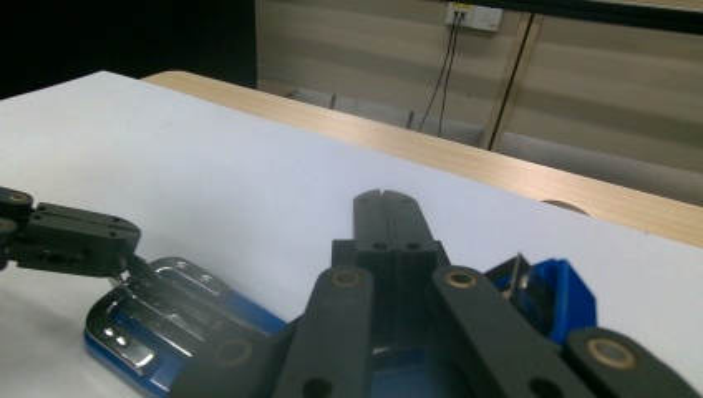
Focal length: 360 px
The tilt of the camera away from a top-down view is 52°.
